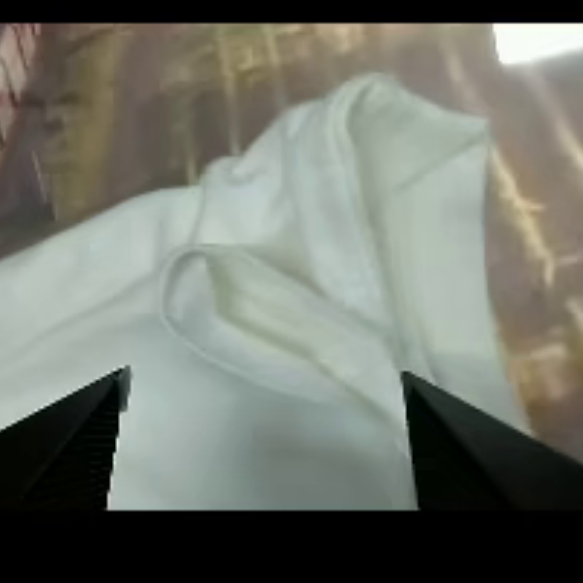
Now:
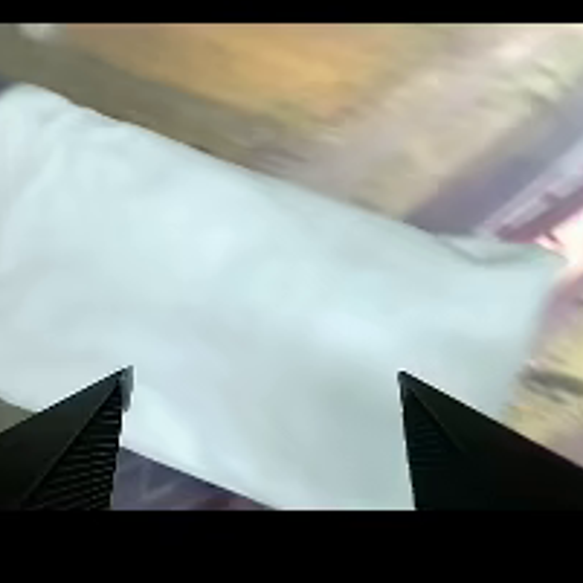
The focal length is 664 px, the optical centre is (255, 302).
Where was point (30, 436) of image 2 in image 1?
on the gripper
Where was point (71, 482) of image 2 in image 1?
on the gripper
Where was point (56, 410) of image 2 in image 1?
on the gripper
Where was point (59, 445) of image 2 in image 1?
on the gripper
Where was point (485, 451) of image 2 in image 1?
on the gripper
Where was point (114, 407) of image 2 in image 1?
on the gripper
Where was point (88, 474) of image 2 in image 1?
on the gripper
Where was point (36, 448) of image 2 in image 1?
on the gripper
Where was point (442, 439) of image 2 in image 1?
on the gripper
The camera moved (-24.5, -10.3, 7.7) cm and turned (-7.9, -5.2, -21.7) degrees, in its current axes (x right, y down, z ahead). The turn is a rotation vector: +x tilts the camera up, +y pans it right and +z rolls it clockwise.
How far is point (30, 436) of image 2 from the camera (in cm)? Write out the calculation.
In image 1: it moves with the camera, so can't triangulate
Estimated depth: about 15.0 cm
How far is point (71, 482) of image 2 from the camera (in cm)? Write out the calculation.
In image 1: it moves with the camera, so can't triangulate
Estimated depth: about 15.7 cm
